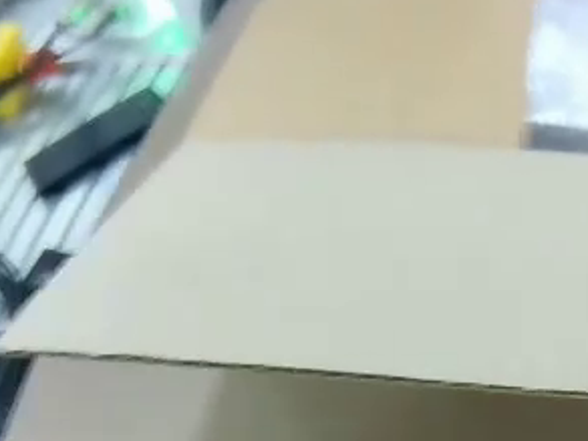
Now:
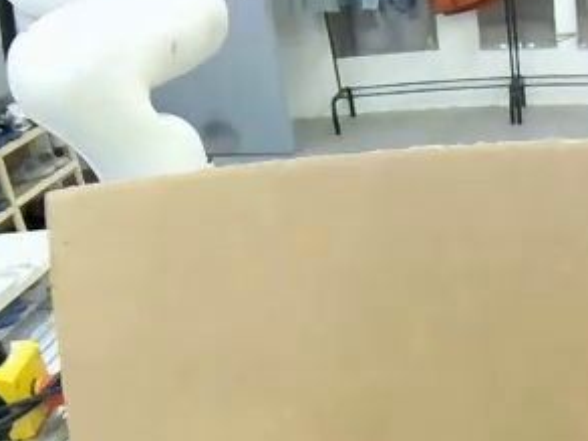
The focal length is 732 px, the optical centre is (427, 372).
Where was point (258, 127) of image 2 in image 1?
out of view
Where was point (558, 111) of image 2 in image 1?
out of view
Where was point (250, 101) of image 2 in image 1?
out of view
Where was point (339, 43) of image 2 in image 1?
out of view
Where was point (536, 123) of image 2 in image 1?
out of view
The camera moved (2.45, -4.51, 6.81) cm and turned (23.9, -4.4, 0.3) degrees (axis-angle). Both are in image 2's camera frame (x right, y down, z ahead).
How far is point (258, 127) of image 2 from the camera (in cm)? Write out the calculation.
Same point in image 1: out of view, so can't triangulate
Depth ≈ 380.4 cm
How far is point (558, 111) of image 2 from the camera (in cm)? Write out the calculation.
Same point in image 1: out of view, so can't triangulate
Depth ≈ 389.0 cm
